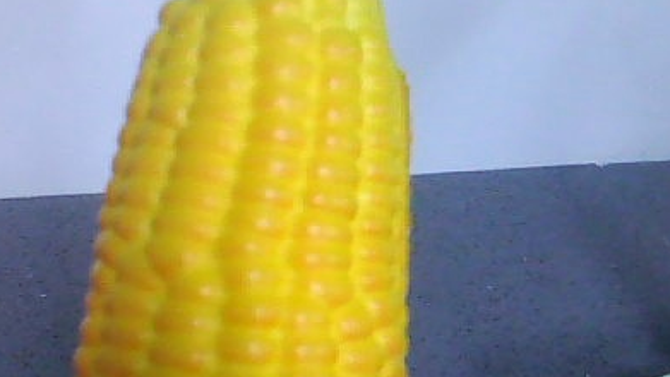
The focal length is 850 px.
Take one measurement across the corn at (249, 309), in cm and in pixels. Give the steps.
Physical size ≈ 4.1 cm
Edge pixels: (88, 303), (405, 315)
Size in the image = sqrt((405 - 88)^2 + (315 - 303)^2) = 317 px
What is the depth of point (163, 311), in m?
0.099
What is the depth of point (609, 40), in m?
0.691
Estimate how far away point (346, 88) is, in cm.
10.6
